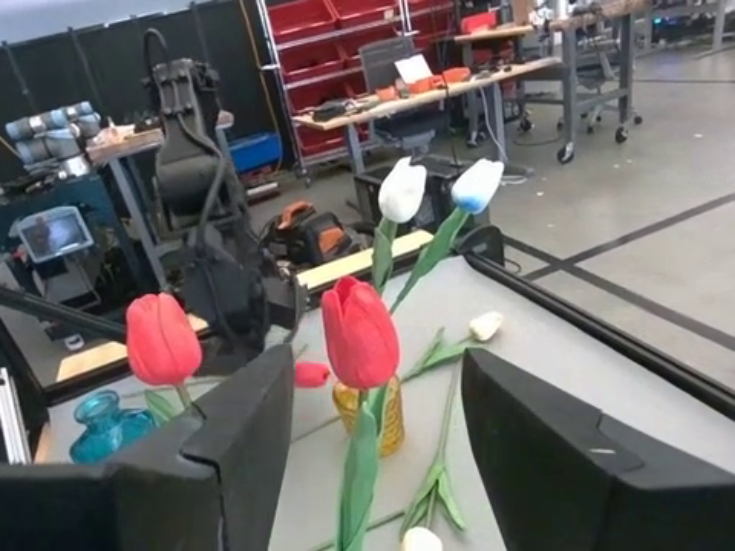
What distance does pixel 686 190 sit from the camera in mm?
2966

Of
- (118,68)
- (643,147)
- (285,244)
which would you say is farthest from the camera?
(118,68)

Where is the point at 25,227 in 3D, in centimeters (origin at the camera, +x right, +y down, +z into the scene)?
(-167.6, -23.6, 230.2)

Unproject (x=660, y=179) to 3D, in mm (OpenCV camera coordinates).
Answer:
(1805, -591, 3172)

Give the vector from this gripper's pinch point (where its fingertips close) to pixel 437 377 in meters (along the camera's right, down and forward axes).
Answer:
(0.083, 0.109, 0.522)

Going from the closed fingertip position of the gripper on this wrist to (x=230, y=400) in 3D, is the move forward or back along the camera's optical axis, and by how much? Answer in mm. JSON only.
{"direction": "back", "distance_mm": 35}

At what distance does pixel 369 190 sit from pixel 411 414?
7.059 feet

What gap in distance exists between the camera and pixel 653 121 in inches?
164.89

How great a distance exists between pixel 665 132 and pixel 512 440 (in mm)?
4567

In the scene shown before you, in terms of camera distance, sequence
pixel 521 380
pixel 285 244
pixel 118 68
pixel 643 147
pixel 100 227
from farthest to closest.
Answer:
pixel 118 68, pixel 643 147, pixel 100 227, pixel 285 244, pixel 521 380

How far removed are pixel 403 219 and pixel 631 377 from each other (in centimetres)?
36.2

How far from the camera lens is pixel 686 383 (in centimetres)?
53.3

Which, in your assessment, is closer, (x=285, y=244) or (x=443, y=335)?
(x=443, y=335)

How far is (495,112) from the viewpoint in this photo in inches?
147.38

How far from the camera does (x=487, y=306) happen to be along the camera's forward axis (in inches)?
29.19

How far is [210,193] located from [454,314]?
16.18 inches

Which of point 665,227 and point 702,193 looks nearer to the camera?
point 665,227

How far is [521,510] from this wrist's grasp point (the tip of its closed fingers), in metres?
0.041

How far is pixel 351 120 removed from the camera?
306.9cm

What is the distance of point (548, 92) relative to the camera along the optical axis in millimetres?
4235

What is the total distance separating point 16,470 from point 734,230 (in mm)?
3024

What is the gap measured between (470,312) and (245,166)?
4012mm

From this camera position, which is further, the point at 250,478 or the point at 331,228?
the point at 331,228

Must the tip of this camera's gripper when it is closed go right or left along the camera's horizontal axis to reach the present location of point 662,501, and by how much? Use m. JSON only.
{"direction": "right", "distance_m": 0.027}

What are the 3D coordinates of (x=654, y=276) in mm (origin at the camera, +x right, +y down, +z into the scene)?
(1260, 4, 2259)

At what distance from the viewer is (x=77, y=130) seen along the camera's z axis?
2492 millimetres

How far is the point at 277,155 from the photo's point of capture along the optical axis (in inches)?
177.60
